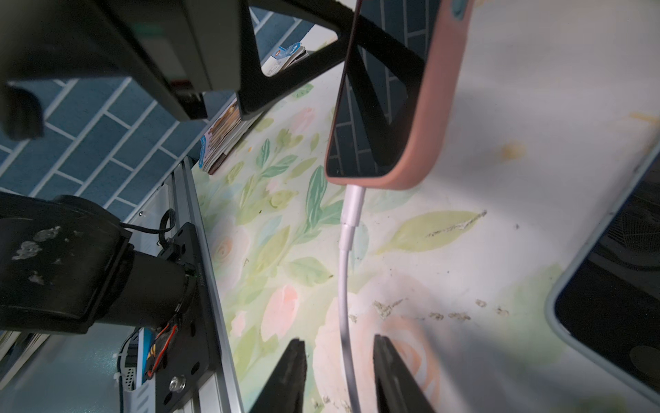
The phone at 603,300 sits 11.3 cm from the gripper's fingertips.
